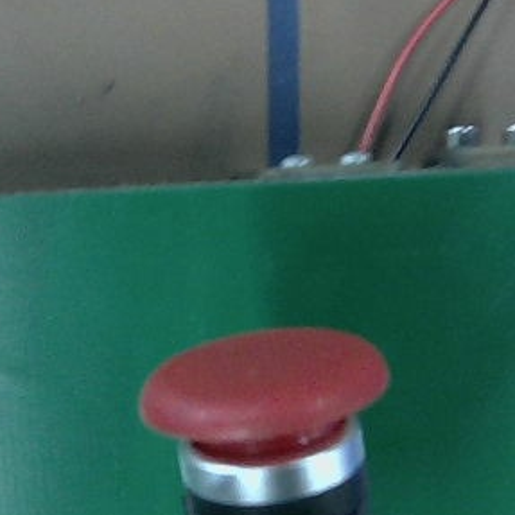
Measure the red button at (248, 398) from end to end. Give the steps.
Physical size ≈ 4.4 cm
Edges: (141, 414), (388, 379)
Size in pixels = sqrt((388 - 141)^2 + (414 - 379)^2) = 249 px
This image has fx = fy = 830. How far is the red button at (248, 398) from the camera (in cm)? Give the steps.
Depth = focal length * physical size / size in pixels = 830 * 4.4 / 249 = 14.7 cm
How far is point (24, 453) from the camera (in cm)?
20.6
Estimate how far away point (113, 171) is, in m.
0.266
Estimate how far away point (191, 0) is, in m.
0.260
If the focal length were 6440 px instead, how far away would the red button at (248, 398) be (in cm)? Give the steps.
Depth = focal length * physical size / size in pixels = 6440 * 4.4 / 249 = 113.8 cm
